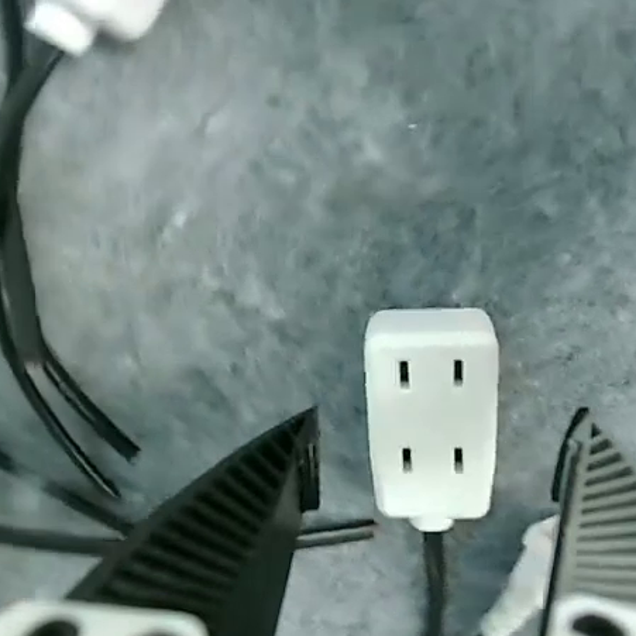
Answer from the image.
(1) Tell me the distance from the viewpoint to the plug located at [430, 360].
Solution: 14.0 centimeters
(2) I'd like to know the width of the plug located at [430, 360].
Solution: 2.9 centimeters
